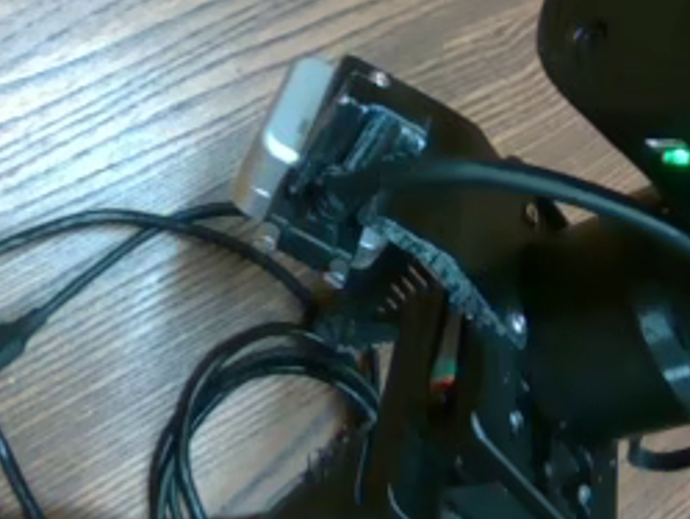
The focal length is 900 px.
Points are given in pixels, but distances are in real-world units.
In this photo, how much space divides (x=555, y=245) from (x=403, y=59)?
0.519 feet

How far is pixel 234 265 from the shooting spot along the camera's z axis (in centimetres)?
33.8

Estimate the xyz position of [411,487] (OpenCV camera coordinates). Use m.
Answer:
(0.015, 0.053, 0.212)

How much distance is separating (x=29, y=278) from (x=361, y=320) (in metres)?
0.119

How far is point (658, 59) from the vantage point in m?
0.145

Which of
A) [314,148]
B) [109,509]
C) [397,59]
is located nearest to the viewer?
[314,148]

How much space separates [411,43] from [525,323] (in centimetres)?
17.5

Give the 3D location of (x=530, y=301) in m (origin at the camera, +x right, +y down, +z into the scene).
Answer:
(0.045, 0.010, 0.228)

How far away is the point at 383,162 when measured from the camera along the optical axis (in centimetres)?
21.4

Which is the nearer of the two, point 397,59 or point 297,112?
point 297,112

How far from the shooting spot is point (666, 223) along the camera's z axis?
18.9 cm

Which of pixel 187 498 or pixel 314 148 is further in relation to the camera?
pixel 187 498

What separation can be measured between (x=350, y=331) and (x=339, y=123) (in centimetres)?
11.8

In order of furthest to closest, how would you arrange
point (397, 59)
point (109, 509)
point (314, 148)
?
point (397, 59) > point (109, 509) > point (314, 148)

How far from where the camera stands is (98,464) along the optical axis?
0.317 m

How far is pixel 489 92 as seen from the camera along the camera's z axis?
0.377 metres

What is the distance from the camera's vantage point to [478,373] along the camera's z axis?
21.6 cm

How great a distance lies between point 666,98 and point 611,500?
0.431 ft

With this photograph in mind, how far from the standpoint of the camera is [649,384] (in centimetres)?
21.2

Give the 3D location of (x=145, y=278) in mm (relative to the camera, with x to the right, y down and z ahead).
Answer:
(-74, 7, 327)

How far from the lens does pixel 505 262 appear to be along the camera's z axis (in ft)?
0.770

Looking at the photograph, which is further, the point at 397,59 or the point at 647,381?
the point at 397,59

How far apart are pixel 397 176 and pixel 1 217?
17.0 cm
